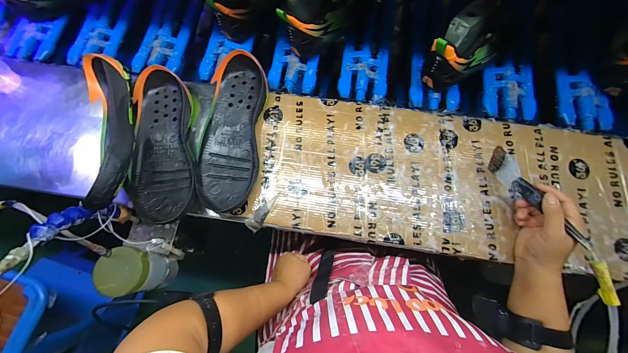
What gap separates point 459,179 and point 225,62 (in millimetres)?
435

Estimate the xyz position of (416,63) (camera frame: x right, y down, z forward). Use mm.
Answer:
(210, -233, 554)

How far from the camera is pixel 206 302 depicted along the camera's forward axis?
33.3 centimetres

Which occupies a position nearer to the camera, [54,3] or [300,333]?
[300,333]

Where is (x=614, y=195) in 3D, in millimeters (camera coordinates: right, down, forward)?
(513, 32, 459)

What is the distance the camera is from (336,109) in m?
0.473

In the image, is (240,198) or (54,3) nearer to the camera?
(240,198)

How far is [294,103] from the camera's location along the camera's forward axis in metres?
0.481

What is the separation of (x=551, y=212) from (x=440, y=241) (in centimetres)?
14.5

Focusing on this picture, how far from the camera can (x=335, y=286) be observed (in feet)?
1.357

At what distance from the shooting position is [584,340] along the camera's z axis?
0.470 m

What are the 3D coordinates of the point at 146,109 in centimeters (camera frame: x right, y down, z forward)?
(-28.8, -11.6, 46.4)

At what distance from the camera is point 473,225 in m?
0.432

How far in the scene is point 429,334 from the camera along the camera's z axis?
23.8 centimetres

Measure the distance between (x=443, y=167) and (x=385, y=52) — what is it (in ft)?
0.895

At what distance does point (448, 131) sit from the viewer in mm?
466

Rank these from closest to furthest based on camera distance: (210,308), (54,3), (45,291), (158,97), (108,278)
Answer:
(210,308)
(108,278)
(158,97)
(54,3)
(45,291)

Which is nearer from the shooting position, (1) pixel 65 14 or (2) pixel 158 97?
(2) pixel 158 97

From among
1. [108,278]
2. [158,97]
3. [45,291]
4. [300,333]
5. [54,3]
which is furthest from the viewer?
[45,291]

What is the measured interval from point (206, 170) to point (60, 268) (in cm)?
95.2

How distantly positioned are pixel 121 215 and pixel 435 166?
52.9cm

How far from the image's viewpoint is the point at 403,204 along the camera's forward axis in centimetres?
43.6

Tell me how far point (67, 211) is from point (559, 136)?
0.783 m
